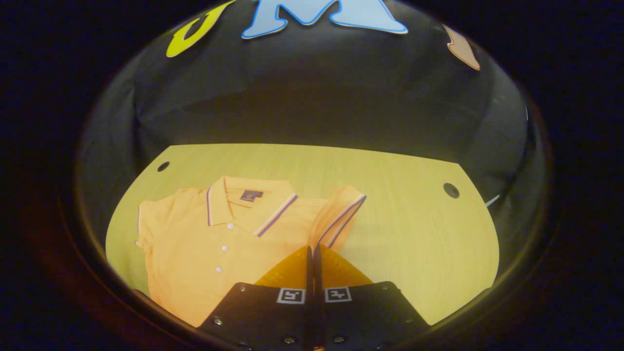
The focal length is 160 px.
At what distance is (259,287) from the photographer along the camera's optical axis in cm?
6.4

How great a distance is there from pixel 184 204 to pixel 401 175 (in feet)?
1.69

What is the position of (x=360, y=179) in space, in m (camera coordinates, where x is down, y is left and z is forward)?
(0.000, -0.104, 0.333)

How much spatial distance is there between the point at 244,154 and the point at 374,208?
37.4 centimetres

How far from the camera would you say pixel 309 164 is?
377mm

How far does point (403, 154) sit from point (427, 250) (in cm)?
32.9

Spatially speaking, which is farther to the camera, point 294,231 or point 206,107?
point 206,107

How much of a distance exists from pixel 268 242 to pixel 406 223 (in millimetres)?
239

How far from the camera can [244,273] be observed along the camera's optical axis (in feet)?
0.55

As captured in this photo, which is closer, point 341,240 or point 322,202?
point 341,240

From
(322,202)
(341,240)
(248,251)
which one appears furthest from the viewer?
(322,202)

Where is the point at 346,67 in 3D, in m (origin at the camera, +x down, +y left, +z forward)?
(-0.275, -0.073, 0.250)

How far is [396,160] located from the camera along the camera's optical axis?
38.8 cm

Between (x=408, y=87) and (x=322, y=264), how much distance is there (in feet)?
1.36

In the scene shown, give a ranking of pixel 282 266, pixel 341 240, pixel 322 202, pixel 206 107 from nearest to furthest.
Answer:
pixel 282 266, pixel 341 240, pixel 322 202, pixel 206 107

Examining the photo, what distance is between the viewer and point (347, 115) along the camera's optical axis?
352 mm

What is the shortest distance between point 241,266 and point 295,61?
1.463 ft

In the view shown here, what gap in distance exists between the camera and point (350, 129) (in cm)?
38.4

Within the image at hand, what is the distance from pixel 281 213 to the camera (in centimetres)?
25.2

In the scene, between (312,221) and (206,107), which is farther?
(206,107)

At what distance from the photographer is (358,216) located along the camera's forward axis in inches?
10.21

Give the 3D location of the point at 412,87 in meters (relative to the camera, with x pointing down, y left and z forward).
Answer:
(-0.246, -0.235, 0.254)

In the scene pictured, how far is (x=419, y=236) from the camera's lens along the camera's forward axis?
0.21 m
